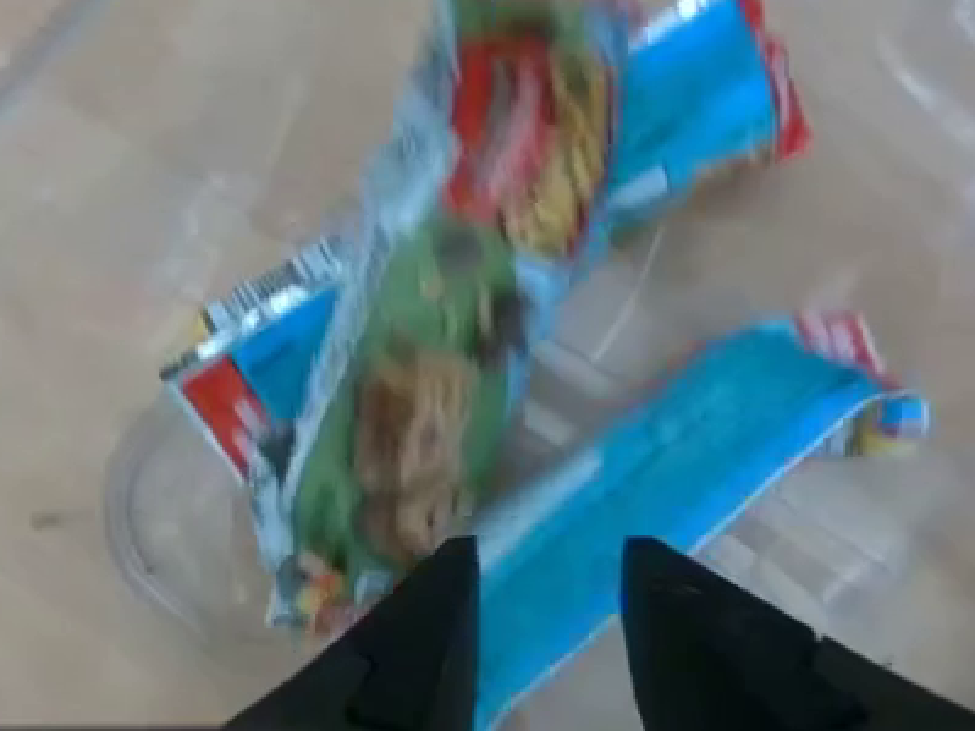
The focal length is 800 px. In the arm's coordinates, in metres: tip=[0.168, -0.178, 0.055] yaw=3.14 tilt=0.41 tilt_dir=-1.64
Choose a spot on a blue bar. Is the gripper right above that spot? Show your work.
Blue bar: pixel (692, 465)
Where the gripper would land: (530, 544)
Gap right in the picture ≈ 0.029 m
Gap up in the picture ≈ 0.014 m
Picture right, in the arm's axes = (cos(yaw), sin(yaw)) = (cos(3.14), sin(3.14)) = (-1.000, 0.002)
Picture up, in the arm's axes = (-sin(yaw), cos(yaw)) = (-0.002, -1.000)
Move = gap right · picture right + gap up · picture up = 0.029 · (-1.000, 0.002) + 0.014 · (-0.002, -1.000) = (-0.029, -0.014) m
Goal = tip + move = (0.168, -0.178) + (-0.029, -0.014) = (0.139, -0.192) m
Length of the move = √((-0.029)² + (-0.014)²) = 0.032 m
Lined up (within 0.02 m)? 0.032 ≥ 0.02, so no
